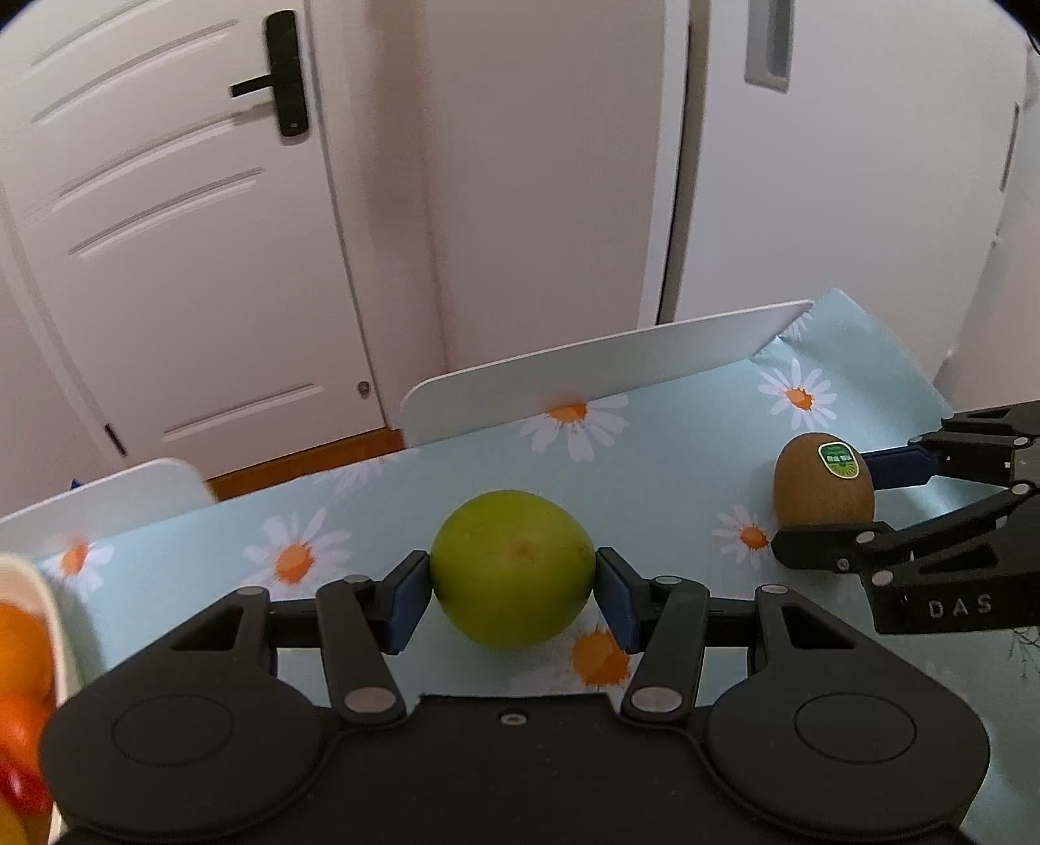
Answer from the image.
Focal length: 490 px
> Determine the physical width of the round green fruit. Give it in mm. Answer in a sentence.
A grasp on the round green fruit requires a jaw opening of about 48 millimeters.
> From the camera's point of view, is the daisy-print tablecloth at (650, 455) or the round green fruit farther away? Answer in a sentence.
Of the round green fruit and the daisy-print tablecloth, the one with the larger depth is the daisy-print tablecloth.
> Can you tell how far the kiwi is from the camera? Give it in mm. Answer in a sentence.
In this image, the depth of the kiwi is roughly 174 millimeters.
